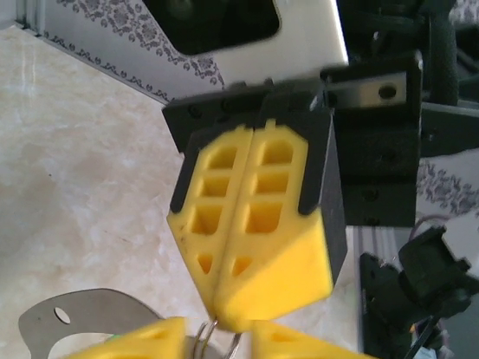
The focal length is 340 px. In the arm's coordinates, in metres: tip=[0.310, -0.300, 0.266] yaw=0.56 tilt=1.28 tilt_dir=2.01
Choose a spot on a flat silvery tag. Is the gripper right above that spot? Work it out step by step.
Flat silvery tag: at (74, 316)
Going straight down, the gripper lands at: (218, 335)
Gap right in the picture ≈ -0.049 m
Gap up in the picture ≈ 0.120 m
Picture right, in the arm's axes = (cos(yaw), sin(yaw)) = (cos(0.56), sin(0.56)) = (0.847, 0.531)
Picture up, in the arm's axes = (-sin(yaw), cos(yaw)) = (-0.531, 0.847)
Move = gap right × picture right + gap up × picture up = -0.049 × (0.847, 0.531) + 0.120 × (-0.531, 0.847) = (-0.105, 0.076) m
Goal = tip + move = (0.310, -0.300) + (-0.105, 0.076) = (0.205, -0.224) m
Distance to move = √((-0.105)² + 0.076²) = 0.130 m
Lined up (within 0.02 m)? 0.130 ≥ 0.02, so no
